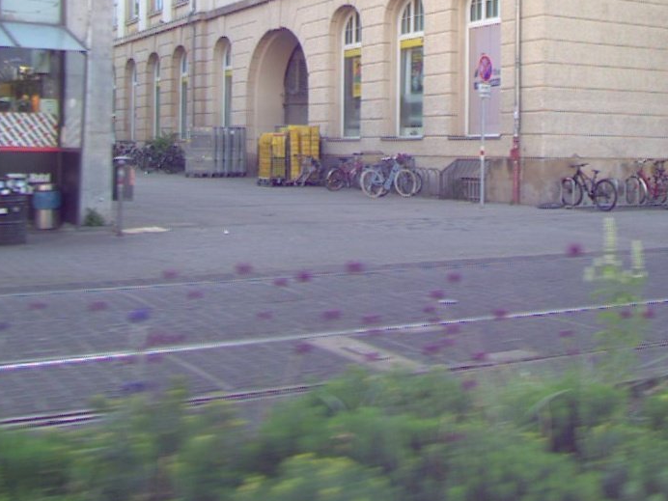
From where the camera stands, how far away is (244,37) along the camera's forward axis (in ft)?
120

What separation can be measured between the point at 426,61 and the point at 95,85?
40.3 ft

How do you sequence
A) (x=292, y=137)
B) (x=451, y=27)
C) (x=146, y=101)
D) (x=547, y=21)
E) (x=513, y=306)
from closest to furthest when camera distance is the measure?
(x=513, y=306)
(x=547, y=21)
(x=451, y=27)
(x=292, y=137)
(x=146, y=101)

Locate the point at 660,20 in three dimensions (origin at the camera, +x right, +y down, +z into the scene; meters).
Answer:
(8.46, -5.70, 23.96)

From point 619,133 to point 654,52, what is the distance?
2.41 m

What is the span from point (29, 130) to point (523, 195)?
1166cm

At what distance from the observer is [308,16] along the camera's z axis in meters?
31.8

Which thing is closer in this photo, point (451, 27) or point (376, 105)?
point (451, 27)

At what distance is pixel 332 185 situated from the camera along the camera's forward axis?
25.0 meters

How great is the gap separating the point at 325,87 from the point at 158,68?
15.7 meters

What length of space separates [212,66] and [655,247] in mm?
29921

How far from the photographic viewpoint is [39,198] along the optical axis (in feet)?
50.2

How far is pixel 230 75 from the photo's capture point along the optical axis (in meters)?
37.9

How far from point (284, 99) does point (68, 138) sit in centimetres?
2288

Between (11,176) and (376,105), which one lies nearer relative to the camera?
(11,176)

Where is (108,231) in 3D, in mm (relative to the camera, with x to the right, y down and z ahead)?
(-3180, -273, 13556)

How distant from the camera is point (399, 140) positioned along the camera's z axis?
90.0 feet

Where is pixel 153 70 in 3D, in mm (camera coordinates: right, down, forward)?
(-8959, -8547, 46663)

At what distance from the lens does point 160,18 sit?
4375 cm

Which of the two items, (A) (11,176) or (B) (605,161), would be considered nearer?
(A) (11,176)

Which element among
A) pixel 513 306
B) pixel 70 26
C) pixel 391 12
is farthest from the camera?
pixel 391 12

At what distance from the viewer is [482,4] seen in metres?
24.6

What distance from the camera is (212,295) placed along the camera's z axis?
27.6 ft
